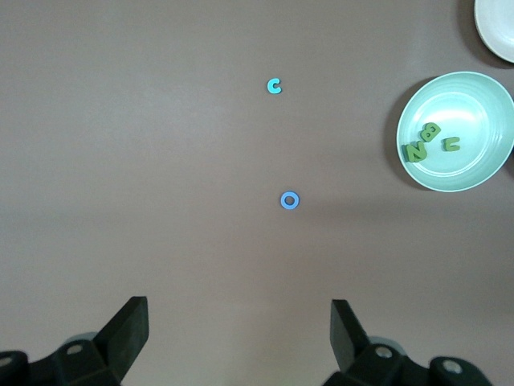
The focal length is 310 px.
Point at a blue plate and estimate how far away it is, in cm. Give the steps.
Location: (468, 104)
Edges: (455, 72), (455, 190)
Apparent size = 190 − 72 = 118 px
True size ≈ 19.6 cm
Distance from the camera = focal length × true size ÷ apparent size = 310 × 19.6 ÷ 118 = 51.5 cm
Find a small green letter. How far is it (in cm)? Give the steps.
Location: (430, 129)
Edges: (422, 138), (436, 124)
Apparent size = √((436 − 422)² + (138 − 124)²) = 20 px
True size ≈ 3.2 cm
Distance from the camera = focal length × true size ÷ apparent size = 310 × 3.2 ÷ 20 = 49.6 cm
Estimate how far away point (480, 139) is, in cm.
53.6
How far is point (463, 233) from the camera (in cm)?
57.9
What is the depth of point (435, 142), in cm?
54.0
